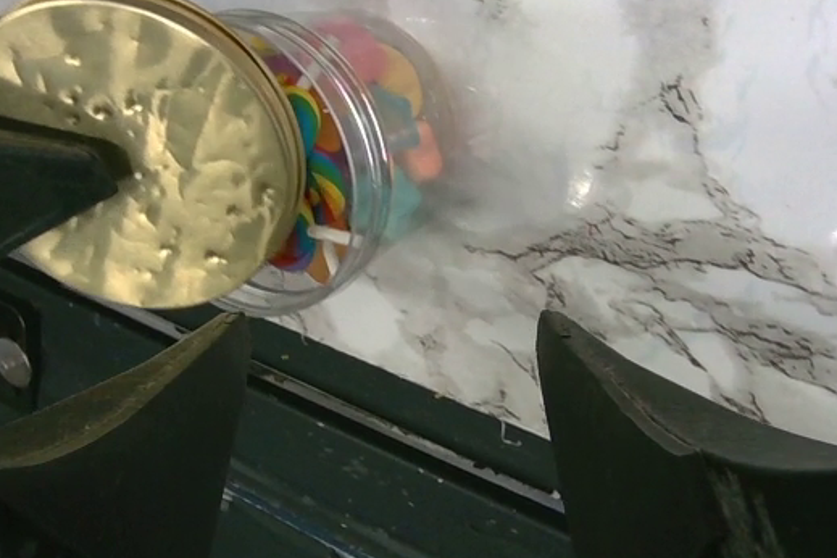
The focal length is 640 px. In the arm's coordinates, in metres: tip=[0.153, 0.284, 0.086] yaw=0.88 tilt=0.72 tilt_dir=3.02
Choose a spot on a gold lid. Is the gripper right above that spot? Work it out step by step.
Gold lid: at (116, 62)
Spot straight below the gripper: (492, 249)
Offset right in the image ≈ -0.059 m
Offset up in the image ≈ 0.062 m
Image right, in the arm's axes = (cos(yaw), sin(yaw)) = (cos(0.88), sin(0.88)) = (0.637, 0.771)
Image up, in the arm's axes = (-sin(yaw), cos(yaw)) = (-0.771, 0.637)
Move = offset right · image right + offset up · image up = -0.059 · (0.637, 0.771) + 0.062 · (-0.771, 0.637) = (-0.085, -0.006) m
Goal = tip + move = (0.153, 0.284) + (-0.085, -0.006) = (0.068, 0.278) m
Length of the move = √((-0.085)² + (-0.006)²) = 0.085 m
Lined up (within 0.02 m)? 0.085 ≥ 0.02, so no
